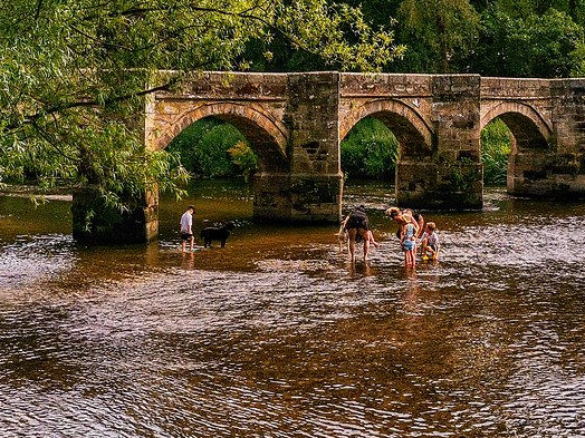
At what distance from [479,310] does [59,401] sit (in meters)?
6.59

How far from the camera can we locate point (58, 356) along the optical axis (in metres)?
10.2

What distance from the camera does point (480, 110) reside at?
2426 centimetres

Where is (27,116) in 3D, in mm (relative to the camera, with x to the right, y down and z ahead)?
(-2580, -1015, 7551)

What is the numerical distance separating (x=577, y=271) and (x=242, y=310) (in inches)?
282

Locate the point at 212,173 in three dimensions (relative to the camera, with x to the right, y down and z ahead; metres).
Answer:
(-3.75, -2.21, 36.25)

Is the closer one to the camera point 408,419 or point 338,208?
point 408,419

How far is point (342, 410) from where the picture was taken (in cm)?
813

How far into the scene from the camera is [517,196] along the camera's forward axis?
1127 inches

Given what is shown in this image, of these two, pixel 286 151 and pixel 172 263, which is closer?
pixel 172 263

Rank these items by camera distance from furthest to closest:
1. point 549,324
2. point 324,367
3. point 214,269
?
point 214,269, point 549,324, point 324,367

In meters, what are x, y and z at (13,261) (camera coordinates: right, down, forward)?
(-5.91, 0.87, 16.80)

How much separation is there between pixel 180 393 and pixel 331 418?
6.03ft

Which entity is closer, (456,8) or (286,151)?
(286,151)

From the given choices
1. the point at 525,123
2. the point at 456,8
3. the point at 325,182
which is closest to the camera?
the point at 325,182

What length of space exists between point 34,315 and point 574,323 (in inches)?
325

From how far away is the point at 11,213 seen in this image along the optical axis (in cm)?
2476

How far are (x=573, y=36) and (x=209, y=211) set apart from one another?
21574mm

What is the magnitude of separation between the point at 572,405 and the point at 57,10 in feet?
21.6

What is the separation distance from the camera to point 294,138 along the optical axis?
20816mm

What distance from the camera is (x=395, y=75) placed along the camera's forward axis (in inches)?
896

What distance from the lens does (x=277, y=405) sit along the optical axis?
27.4 ft

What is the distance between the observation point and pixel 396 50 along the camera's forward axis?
12641 millimetres
